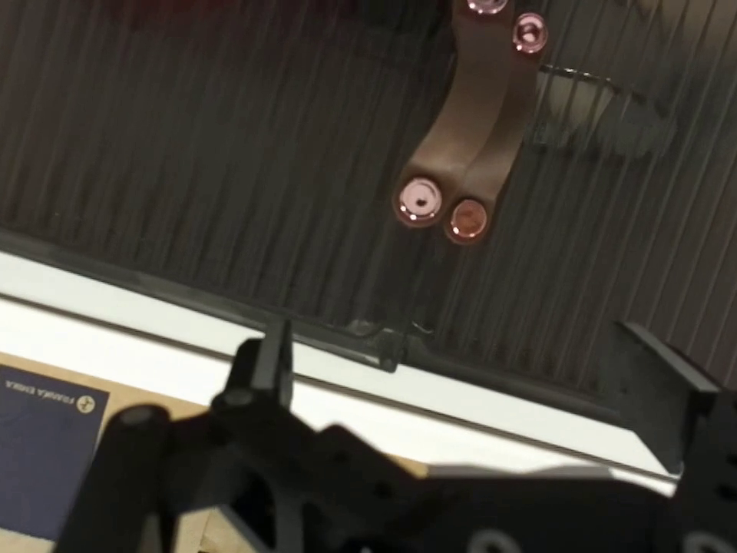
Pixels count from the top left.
- I'm checking: the surface at column 465, row 500 further than 20 centimeters from the camera?
- no
- Which lies at a shorter distance from the camera: the surface at column 603, row 511 or the surface at column 94, row 250?
- the surface at column 603, row 511
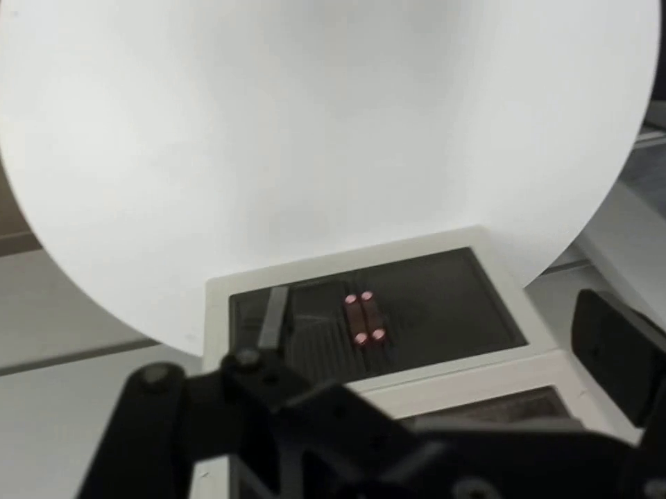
- I'm checking: the surface at column 377, row 425 further than 4.7 centimeters from the camera?
- yes
- Which lies at a shorter distance from the camera: the surface at column 596, row 357 or the surface at column 234, row 90?
- the surface at column 596, row 357
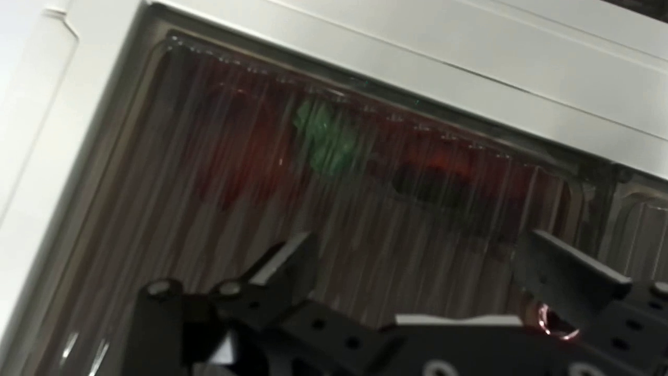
- I'm checking: the surface at column 556, row 349 further than 20 centimeters from the camera?
- no
- Which lies at a shorter distance from the camera: the surface at column 588, row 140 or the surface at column 416, row 331?
- the surface at column 416, row 331
